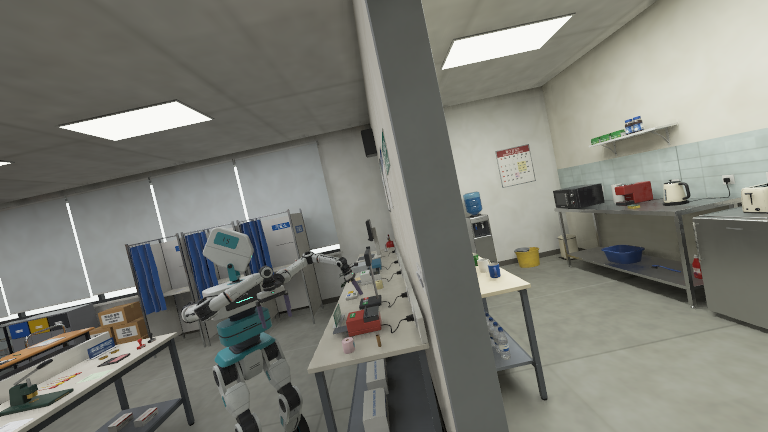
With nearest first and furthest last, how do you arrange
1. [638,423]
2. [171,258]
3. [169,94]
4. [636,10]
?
[638,423]
[169,94]
[636,10]
[171,258]

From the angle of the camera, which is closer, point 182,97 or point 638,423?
point 638,423

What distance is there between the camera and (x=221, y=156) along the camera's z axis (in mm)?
4751

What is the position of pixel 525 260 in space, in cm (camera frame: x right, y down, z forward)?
(228.8, 72.0, 448.3)

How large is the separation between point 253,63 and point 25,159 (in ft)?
10.80

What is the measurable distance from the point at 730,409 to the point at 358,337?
207.6 centimetres

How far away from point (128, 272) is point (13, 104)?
3.43 metres

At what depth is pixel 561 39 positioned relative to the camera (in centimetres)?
315.0

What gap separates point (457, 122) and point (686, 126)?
2.75 m

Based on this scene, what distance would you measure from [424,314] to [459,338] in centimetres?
61.3

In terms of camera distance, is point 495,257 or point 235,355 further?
point 495,257

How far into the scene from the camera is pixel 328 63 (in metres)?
2.60

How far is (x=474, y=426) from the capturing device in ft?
2.71

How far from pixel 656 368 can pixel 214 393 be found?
375.7cm

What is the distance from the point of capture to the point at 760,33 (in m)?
2.11

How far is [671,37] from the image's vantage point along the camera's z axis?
269.5 centimetres

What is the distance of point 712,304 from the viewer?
2306 millimetres

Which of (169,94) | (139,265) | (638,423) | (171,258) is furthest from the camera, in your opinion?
(171,258)

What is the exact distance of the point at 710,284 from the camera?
90.11 inches

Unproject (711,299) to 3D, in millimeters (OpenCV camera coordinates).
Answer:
(2724, 694, 2305)

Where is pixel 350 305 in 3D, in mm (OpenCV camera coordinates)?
(-255, 681, 2109)

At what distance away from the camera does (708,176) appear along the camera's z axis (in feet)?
8.65

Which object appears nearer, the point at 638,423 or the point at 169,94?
the point at 638,423
